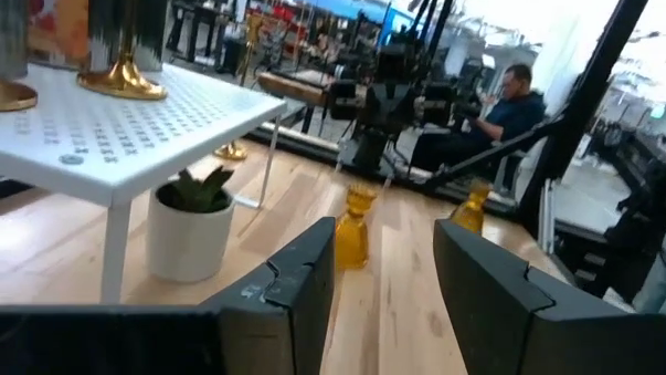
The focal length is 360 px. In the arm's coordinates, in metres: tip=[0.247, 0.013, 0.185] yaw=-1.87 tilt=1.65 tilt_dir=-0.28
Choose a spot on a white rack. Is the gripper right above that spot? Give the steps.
White rack: at (94, 146)
Spot straight below the gripper: below the image
Gap right in the image ≈ -0.161 m
Gap up in the image ≈ 0.103 m
Image right, in the arm's axes = (cos(yaw), sin(yaw)) = (cos(-1.87), sin(-1.87)) = (-0.295, -0.956)
Image up, in the arm's axes = (-sin(yaw), cos(yaw)) = (0.956, -0.295)
Move = gap right × image right + gap up × image up = -0.161 × (-0.295, -0.956) + 0.103 × (0.956, -0.295) = (0.146, 0.124) m
Goal = tip + move = (0.247, 0.013) + (0.146, 0.124) = (0.393, 0.137) m
Distance to move = √(0.146² + 0.124²) = 0.192 m
Lined up (within 0.02 m)? 0.192 ≥ 0.02, so no
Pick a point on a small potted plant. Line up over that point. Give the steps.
Small potted plant: at (190, 214)
Spot straight below the gripper: below the image
Gap right in the image ≈ -0.134 m
Gap up in the image ≈ 0.201 m
Image right, in the arm's axes = (cos(yaw), sin(yaw)) = (cos(-1.87), sin(-1.87)) = (-0.295, -0.956)
Image up, in the arm's axes = (-sin(yaw), cos(yaw)) = (0.956, -0.295)
Move = gap right × image right + gap up × image up = -0.134 × (-0.295, -0.956) + 0.201 × (0.956, -0.295) = (0.232, 0.069) m
Goal = tip + move = (0.247, 0.013) + (0.232, 0.069) = (0.479, 0.082) m
Distance to move = √(0.232² + 0.069²) = 0.242 m
Lined up before moving (within 0.02 m)? 0.242 ≥ 0.02, so no
